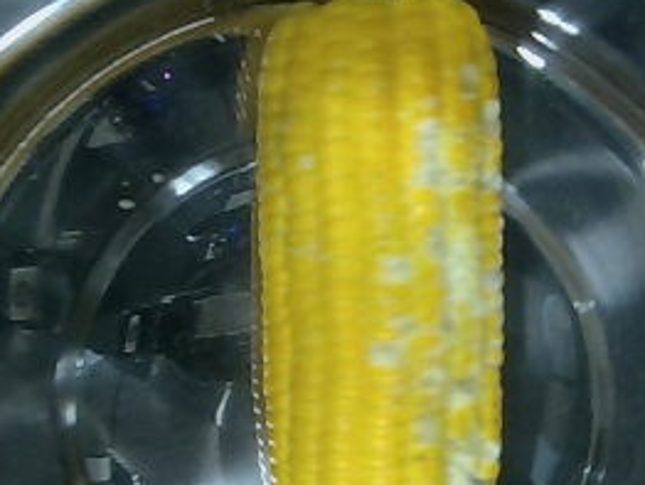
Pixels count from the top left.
**Question:** Is point (355, 176) less than 37 cm away from where the picture was taken?
Options: Yes | No
**Answer:** Yes

**Question:** At what distance from the camera does point (604, 281) appear?
Options: 43.7 cm | 66.5 cm | 28.7 cm | 18.8 cm
**Answer:** 28.7 cm

**Question:** From where this photo was taken, how far away is point (582, 176)?
Options: 47.5 cm | 27.6 cm | 16.1 cm
**Answer:** 27.6 cm

**Question:** 33 cm: is point (3, 331) farther than that from the camera?
Options: No | Yes
**Answer:** No

